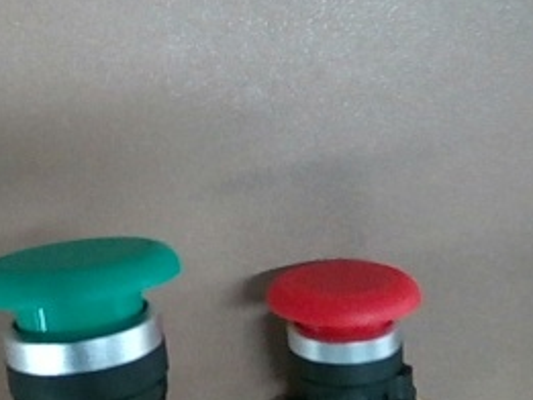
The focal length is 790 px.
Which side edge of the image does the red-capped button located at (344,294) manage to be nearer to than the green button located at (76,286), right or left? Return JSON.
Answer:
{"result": "right"}
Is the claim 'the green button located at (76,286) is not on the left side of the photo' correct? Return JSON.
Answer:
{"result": "no"}
